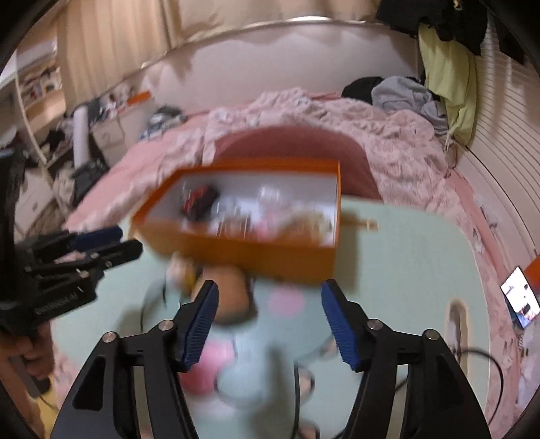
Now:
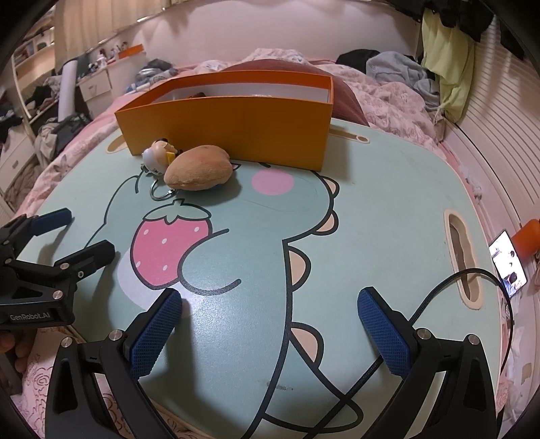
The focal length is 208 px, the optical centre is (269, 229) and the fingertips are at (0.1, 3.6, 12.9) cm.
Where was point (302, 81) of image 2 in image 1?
[309, 171]
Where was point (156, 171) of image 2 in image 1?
[181, 290]
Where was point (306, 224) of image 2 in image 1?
[314, 345]
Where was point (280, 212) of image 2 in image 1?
[292, 336]
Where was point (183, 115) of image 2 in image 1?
[201, 241]
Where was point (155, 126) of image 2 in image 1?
[175, 243]
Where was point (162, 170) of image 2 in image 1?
[186, 290]
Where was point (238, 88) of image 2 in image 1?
[247, 181]
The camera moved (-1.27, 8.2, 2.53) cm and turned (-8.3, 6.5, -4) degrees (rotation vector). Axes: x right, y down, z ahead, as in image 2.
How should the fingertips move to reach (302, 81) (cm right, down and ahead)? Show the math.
Match in image 1: (309, 171)
Lens distortion: too large to triangulate
Depth: about 21.1 cm
Right of the camera: about 4.1 cm
Down from the camera: about -18.6 cm
From the fingertips = (right, down, depth) - fingertips = (4.1, -18.6, 21.1) - (0.1, 3.6, 12.9) = (4.0, -22.2, 8.2) cm
If I closed now, would that point be between the fingertips? no
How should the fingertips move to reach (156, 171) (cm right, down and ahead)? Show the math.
Match in image 1: (181, 290)
Lens distortion: too large to triangulate
Depth: about 16.5 cm
Right of the camera: about -10.4 cm
Down from the camera: about -5.4 cm
From the fingertips = (right, down, depth) - fingertips = (-10.4, -5.4, 16.5) - (0.1, 3.6, 12.9) = (-10.5, -9.0, 3.6) cm
If I closed now, would that point be between the fingertips? no
